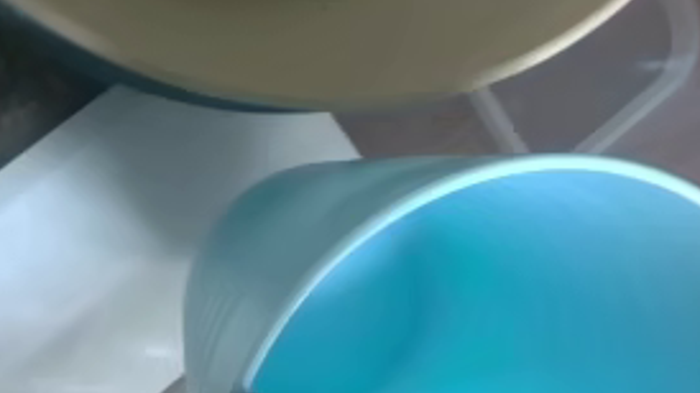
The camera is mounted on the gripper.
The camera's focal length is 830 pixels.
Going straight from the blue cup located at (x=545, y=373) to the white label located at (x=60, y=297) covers 5 in.
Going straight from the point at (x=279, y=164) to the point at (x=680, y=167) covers 5 in.
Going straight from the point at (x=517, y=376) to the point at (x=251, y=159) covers 4 in.
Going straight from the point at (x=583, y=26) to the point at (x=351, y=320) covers 3 in.
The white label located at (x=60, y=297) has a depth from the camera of 8 in.
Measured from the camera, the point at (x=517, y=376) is 6 in away.
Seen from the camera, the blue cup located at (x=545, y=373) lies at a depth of 6 in.
